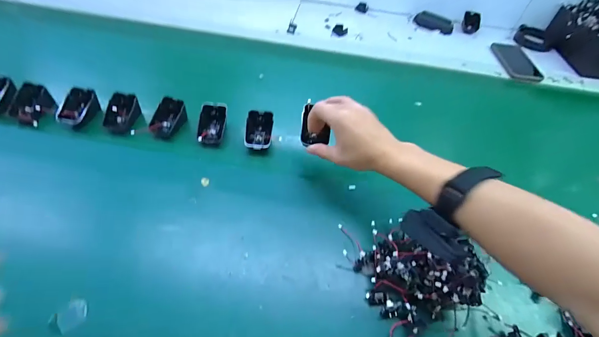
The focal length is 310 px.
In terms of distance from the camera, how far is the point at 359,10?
3.047 ft

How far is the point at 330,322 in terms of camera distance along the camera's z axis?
1.172 feet

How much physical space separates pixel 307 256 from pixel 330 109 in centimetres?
19.6

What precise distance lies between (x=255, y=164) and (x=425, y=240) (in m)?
0.286

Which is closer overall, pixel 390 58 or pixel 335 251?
pixel 335 251

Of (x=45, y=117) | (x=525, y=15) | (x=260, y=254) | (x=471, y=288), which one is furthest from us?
(x=525, y=15)

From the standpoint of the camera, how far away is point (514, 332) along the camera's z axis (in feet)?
1.144

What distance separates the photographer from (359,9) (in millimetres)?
927

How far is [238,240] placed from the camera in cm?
41.2

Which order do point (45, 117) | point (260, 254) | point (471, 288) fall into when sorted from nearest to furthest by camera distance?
1. point (471, 288)
2. point (260, 254)
3. point (45, 117)

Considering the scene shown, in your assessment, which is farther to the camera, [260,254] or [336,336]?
[260,254]

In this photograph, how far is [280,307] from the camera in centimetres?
36.5

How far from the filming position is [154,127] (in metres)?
0.523

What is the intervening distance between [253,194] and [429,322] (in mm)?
282

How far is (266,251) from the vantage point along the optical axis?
40.5 centimetres

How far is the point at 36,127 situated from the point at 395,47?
804 millimetres

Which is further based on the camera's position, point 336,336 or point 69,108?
point 69,108

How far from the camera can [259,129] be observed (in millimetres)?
527

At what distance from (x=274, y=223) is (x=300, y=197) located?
0.060m

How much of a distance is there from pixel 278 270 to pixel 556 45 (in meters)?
1.032

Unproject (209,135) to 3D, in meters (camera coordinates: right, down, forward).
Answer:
(-0.154, -0.056, 0.525)

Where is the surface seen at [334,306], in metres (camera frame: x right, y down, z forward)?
(0.042, 0.166, 0.367)

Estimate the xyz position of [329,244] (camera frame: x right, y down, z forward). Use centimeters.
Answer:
(4.1, 10.3, 41.5)
